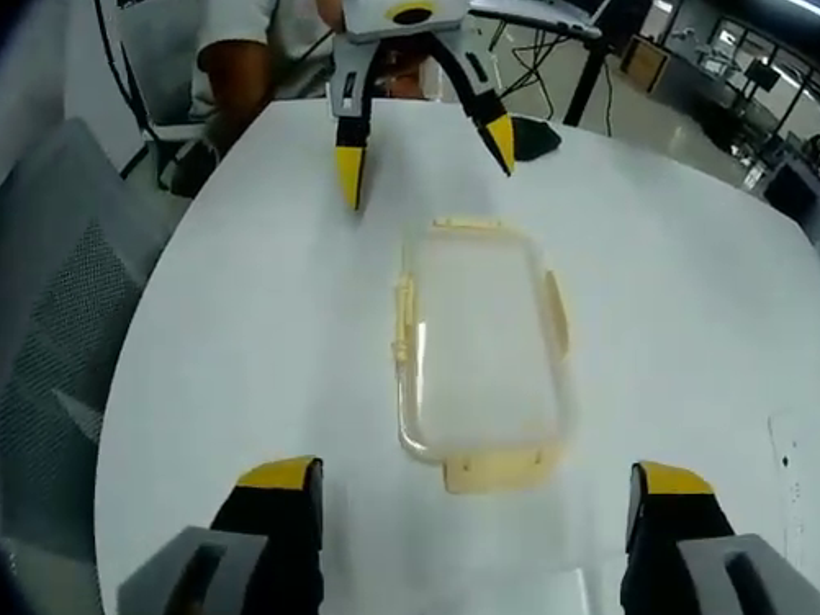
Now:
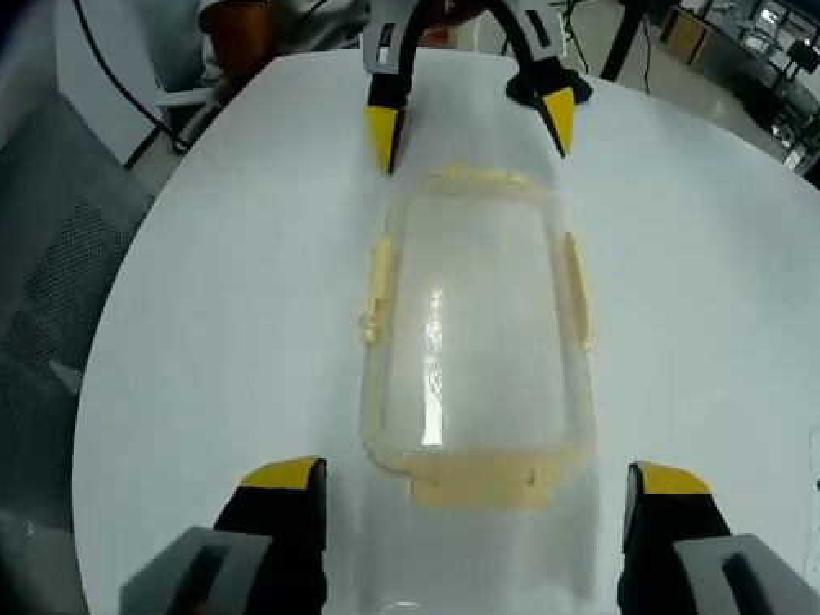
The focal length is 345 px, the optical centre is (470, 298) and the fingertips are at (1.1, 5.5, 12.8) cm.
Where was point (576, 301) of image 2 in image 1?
[559, 323]
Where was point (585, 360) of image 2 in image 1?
[568, 367]
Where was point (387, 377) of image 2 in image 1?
[415, 385]
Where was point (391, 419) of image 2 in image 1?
[421, 419]
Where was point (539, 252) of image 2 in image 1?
[524, 285]
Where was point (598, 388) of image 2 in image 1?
[579, 388]
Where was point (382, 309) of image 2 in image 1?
[410, 334]
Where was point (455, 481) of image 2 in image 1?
[479, 465]
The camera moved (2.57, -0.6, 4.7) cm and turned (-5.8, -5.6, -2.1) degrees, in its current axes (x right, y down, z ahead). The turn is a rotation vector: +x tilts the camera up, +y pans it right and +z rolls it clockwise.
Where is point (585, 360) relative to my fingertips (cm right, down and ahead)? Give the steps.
Match in image 1: (568, 367)
Lens distortion: small
Without the rotation = (568, 367) rotated by (5.8, 5.6, 2.1) degrees = (602, 337)
Parallax in y = 337 - 360 = -23 px
Pixels from centre = 337 - 298 = 39 px
Depth = (focal length * move down - pixels from centre * move ahead) / parallax = (345 * (-0.6) - 39 * 4.7) / (-23) = (-207 - 183.3) / (-23) = -390.3 / (-23) = 17.0 cm
Right of the camera: about 5.9 cm
Down from the camera: about 3.2 cm
From the fingertips = (right, down, depth) - fingertips = (5.9, 3.2, 17.0) - (1.1, 5.5, 12.8) = (4.8, -2.3, 4.2) cm
Between the fingers? no
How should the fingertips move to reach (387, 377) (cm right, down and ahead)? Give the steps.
Match in image 1: (415, 385)
Lens distortion: small
Without the rotation = (415, 385) rotated by (5.8, 5.6, 2.1) degrees = (447, 347)
Parallax in x = 447 - 387 = 60 px
Pixels from centre = 447 - 470 = -23 px
Depth = (focal length * move right - pixels from centre * move ahead) / parallax = (345 * 2.57 - (-23) * 4.7) / 60 = (886.65 - (-108.1)) / 60 = 994.75 / 60 = 16.6 cm
Right of the camera: about -4.2 cm
Down from the camera: about 3.9 cm
From the fingertips = (right, down, depth) - fingertips = (-4.2, 3.9, 16.6) - (1.1, 5.5, 12.8) = (-5.3, -1.6, 3.8) cm
Between the fingers? no
